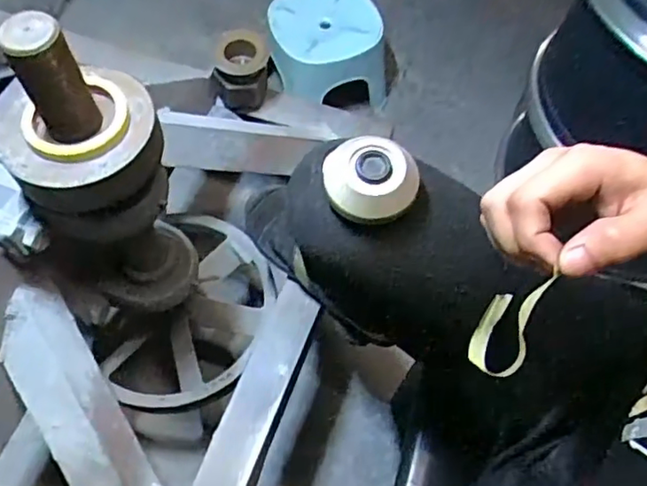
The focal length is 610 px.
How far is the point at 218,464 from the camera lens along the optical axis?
0.728 m

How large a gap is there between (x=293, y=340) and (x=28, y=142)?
407mm

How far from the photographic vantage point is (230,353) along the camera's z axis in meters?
1.090

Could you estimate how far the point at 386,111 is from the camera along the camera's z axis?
4.248 feet

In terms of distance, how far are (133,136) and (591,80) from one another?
2.605ft

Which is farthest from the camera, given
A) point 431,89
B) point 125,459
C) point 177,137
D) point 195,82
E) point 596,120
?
point 431,89

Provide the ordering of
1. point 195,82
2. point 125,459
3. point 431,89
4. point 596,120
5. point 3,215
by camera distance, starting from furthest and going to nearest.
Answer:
point 431,89 → point 596,120 → point 195,82 → point 125,459 → point 3,215

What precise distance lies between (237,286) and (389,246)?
0.718 meters

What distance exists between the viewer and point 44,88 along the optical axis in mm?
520

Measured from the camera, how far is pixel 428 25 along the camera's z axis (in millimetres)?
1394

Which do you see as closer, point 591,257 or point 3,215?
point 591,257

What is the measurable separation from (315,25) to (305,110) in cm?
29.5

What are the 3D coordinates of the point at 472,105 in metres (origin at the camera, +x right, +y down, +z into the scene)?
(0.331, -0.304, 1.356)

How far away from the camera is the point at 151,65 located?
1020 mm

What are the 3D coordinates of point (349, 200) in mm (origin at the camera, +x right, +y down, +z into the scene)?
(17, -28, 400)

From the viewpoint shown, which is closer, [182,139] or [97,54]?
[182,139]

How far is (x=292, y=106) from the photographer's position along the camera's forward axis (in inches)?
38.10

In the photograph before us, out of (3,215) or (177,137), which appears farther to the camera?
(177,137)

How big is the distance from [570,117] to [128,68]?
0.749 m

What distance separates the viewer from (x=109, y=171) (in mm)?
545

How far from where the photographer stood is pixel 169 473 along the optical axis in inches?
38.69

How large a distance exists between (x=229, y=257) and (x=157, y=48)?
1.997 feet

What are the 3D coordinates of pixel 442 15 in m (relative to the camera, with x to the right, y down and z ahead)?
(0.280, -0.533, 1.433)
